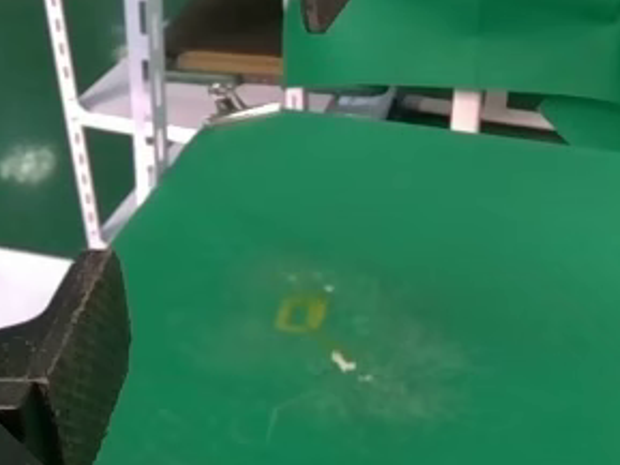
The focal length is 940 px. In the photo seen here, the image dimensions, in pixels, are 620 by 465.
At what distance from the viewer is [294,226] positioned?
714mm

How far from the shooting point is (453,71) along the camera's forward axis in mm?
1452

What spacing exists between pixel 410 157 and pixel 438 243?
123mm

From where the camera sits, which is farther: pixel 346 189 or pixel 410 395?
pixel 346 189

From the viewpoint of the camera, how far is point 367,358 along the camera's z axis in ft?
1.966

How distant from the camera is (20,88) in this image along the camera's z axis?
2744 millimetres

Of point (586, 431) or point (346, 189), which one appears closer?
point (586, 431)

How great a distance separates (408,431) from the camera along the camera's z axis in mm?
548

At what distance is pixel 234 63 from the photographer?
1.790m

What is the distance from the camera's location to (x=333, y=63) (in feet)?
4.776

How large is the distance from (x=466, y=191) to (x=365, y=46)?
0.728 m

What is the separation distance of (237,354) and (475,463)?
0.166 metres

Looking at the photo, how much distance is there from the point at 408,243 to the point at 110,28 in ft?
7.827

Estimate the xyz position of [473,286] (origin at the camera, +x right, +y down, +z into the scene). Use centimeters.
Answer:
(11.7, 3.8, 66.2)

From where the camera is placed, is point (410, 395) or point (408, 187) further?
point (408, 187)

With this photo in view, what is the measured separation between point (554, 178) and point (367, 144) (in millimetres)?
163

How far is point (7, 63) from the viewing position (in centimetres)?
288.1

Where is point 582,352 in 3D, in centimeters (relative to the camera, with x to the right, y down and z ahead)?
(18.0, 7.9, 60.9)

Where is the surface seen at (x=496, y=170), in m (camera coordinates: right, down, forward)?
(0.159, -0.053, 0.788)

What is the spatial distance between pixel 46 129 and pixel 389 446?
219.9 centimetres

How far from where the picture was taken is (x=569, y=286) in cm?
66.5
